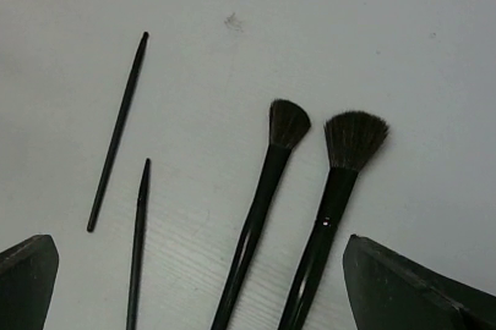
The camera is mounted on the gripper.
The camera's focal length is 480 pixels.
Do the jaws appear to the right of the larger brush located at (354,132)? no
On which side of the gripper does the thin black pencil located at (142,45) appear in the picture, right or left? left
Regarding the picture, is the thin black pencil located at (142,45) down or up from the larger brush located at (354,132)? up
